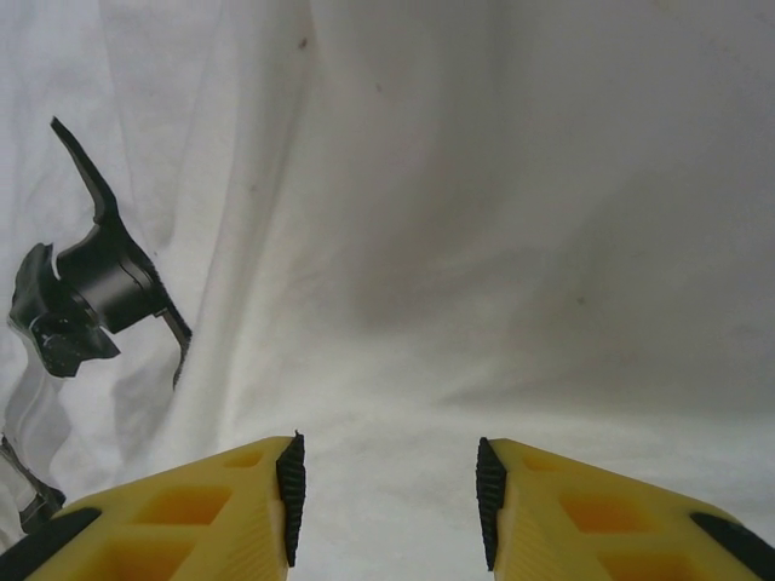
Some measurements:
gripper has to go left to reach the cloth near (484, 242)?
no
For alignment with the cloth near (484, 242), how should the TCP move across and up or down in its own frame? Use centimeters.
You'd move 2.1 centimeters to the right and 3.3 centimeters up.
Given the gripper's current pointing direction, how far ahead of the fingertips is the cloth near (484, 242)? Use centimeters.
Close to 3.4 centimeters.
